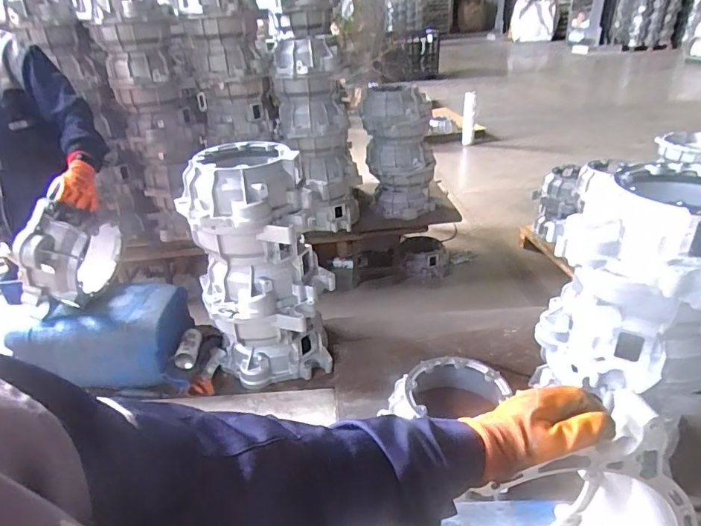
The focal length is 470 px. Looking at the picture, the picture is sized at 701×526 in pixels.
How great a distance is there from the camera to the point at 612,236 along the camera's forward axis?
2.793 ft

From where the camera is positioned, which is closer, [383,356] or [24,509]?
[24,509]

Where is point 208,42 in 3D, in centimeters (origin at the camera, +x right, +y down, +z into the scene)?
(-61.2, -94.7, 205.1)

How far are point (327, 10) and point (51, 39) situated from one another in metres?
1.175

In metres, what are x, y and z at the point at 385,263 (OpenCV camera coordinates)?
(0.212, 0.007, 2.928)

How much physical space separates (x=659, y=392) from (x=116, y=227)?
141.2 centimetres

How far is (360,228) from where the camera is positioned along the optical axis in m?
2.566

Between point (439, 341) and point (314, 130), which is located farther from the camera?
point (314, 130)

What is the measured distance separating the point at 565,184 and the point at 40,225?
8.253 ft

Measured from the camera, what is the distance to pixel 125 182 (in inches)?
92.18

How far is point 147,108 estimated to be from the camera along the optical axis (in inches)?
83.25

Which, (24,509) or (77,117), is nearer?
(24,509)

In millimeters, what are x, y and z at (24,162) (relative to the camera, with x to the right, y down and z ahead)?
(-1054, -323, 1504)

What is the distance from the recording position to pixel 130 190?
237.1cm

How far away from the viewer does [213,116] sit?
7.288 ft

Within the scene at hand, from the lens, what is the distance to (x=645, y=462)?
1.592 feet

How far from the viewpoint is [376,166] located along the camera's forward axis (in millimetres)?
2496

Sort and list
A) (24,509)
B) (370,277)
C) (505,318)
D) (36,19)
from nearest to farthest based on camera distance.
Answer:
(24,509) → (505,318) → (36,19) → (370,277)

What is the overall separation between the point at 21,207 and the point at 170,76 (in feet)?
2.629

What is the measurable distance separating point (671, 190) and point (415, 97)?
61.00 inches

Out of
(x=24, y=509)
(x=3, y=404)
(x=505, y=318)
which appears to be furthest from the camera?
(x=505, y=318)

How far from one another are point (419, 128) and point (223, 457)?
7.399 ft

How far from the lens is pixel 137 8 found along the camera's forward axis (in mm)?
1971
